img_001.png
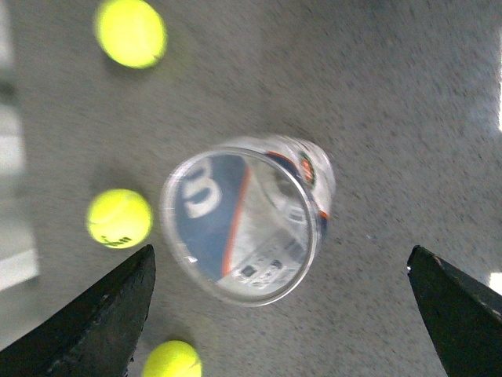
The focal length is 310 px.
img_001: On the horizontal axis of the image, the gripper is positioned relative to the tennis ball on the right.
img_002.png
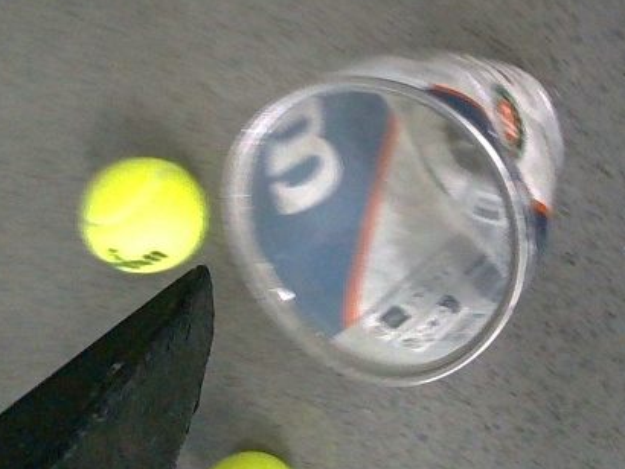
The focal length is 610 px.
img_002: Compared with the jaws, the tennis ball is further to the left in the image.
